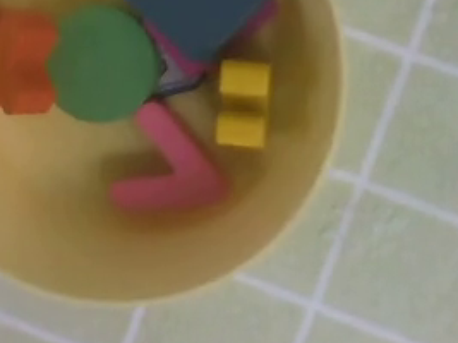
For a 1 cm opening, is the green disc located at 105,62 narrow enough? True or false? false
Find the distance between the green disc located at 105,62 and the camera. 29.7 cm
